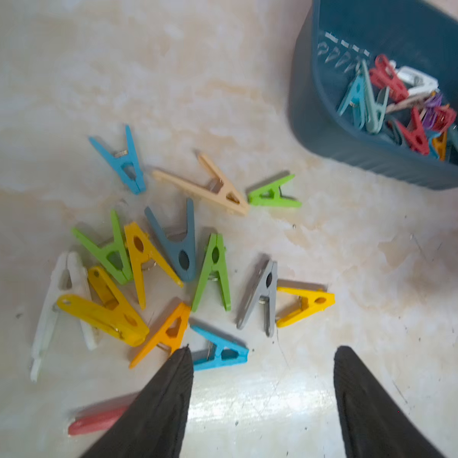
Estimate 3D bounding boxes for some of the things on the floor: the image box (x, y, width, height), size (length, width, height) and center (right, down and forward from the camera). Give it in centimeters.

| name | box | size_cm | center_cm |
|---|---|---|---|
| yellow clothespin | [57, 266, 92, 81] | [5.5, 2.7, 2.3] | [-7.6, 4.8, 17.9] |

